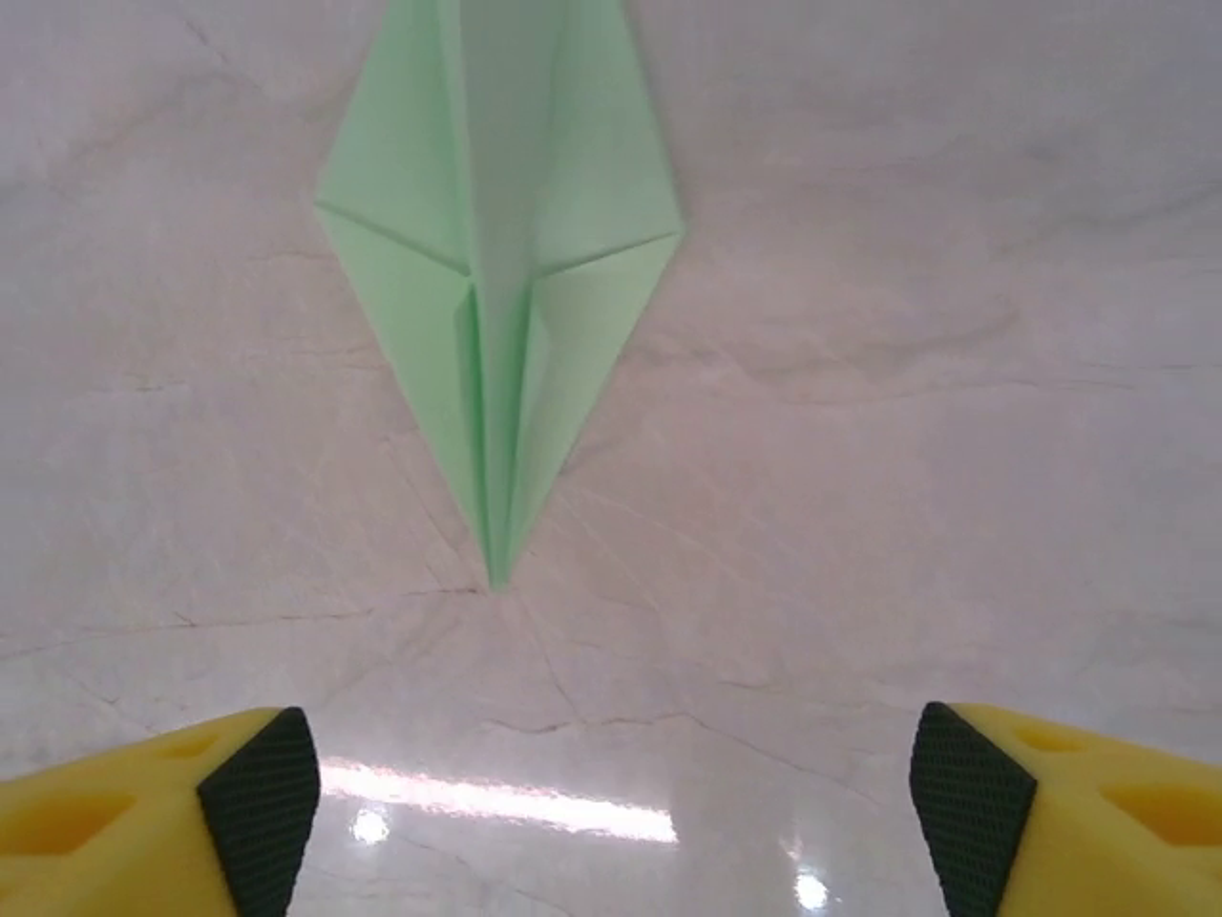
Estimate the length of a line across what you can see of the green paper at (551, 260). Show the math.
Actual span ≈ 10.7 cm
Edge pixels: (369, 314), (680, 223)
Span in the image = sqrt((680 - 369)^2 + (314 - 223)^2) = 324 px
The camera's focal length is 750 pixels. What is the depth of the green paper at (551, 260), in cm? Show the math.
Distance = focal length * actual span / span in the image = 750 * 10.7 / 324 = 24.8 cm
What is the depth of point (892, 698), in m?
0.255
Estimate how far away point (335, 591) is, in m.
0.253
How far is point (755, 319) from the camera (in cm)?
24.8
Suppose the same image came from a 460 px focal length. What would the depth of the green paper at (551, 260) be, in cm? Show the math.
Distance = focal length * actual span / span in the image = 460 * 10.7 / 324 = 15.2 cm
